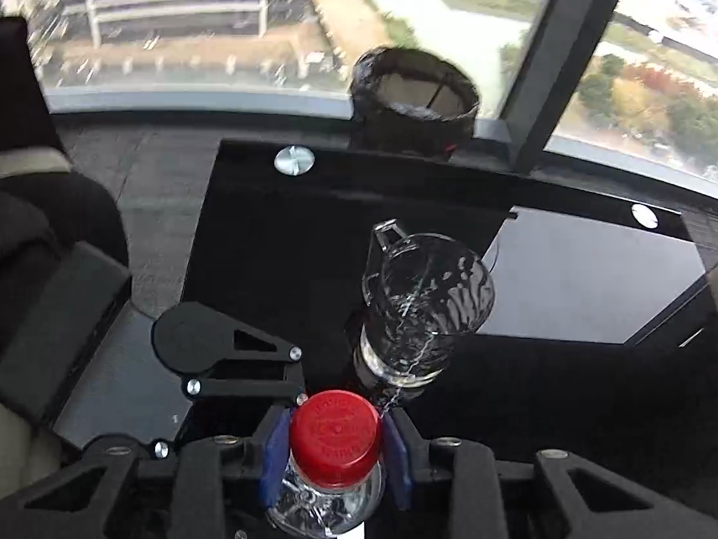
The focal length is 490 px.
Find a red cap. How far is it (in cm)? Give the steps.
Location: (335, 448)
Edges: (334, 389), (334, 488)
Apparent size = 488 - 389 = 99 px
Real size ≈ 2.8 cm
Depth = focal length · real size / apparent size = 490 · 2.8 / 99 = 13.9 cm
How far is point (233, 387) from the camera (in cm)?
25.8
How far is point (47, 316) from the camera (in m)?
0.20
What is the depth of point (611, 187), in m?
1.40
